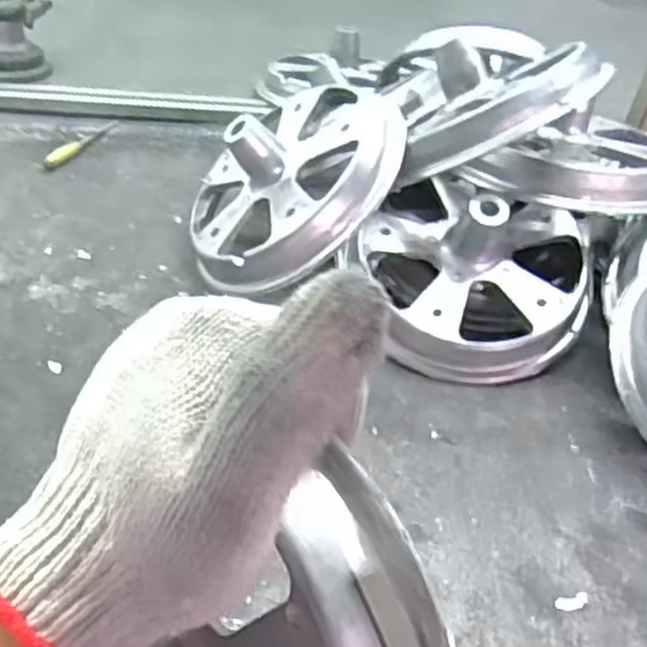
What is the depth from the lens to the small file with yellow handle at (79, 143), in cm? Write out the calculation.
Edge pixels: (43, 166), (116, 124)
Real size across the view ≈ 9.7 cm
Apparent size = √((116 − 43)² + (166 − 124)²) = 84 px
Focal length ≈ 720 px
Distance = focal length × real size / apparent size = 720 × 9.7 / 84 = 83.1 cm
